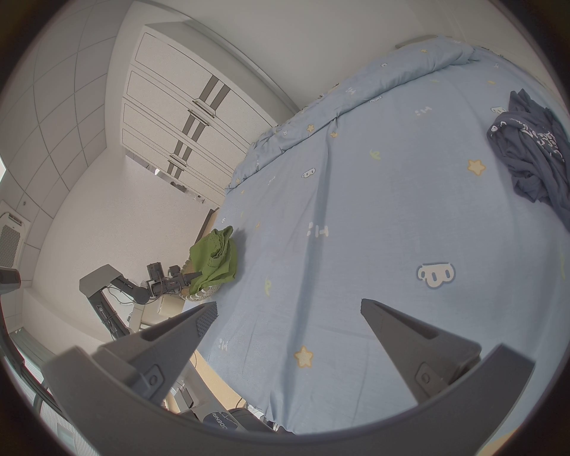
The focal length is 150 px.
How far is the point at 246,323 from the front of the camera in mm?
341

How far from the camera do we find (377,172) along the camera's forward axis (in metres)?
0.289

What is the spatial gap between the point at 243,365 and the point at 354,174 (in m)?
0.515

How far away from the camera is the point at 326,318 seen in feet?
0.733

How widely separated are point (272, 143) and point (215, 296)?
2.609 ft

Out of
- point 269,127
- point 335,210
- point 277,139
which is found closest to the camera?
point 335,210

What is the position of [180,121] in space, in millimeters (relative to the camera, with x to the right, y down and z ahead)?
(-974, -1006, 1101)

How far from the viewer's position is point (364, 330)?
0.177 m

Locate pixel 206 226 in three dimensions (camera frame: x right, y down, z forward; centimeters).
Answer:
(-188.0, -4.6, 347.6)

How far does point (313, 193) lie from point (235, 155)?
1.336 metres

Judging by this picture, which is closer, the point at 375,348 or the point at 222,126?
the point at 375,348

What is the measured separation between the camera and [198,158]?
149.2 cm

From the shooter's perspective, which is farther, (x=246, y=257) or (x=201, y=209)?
(x=201, y=209)

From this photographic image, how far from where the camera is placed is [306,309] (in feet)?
0.840

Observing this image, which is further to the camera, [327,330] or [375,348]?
[327,330]

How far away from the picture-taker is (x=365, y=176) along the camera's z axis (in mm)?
308

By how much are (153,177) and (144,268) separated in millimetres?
1945

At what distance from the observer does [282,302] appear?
0.302 m

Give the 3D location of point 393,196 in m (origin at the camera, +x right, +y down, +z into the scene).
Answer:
(0.197, -0.058, 0.240)

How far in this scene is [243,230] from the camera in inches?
23.53

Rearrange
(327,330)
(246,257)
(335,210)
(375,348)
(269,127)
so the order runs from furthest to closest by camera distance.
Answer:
(269,127) → (246,257) → (335,210) → (327,330) → (375,348)

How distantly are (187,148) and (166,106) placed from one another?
0.500 m

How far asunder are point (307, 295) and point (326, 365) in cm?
12.3
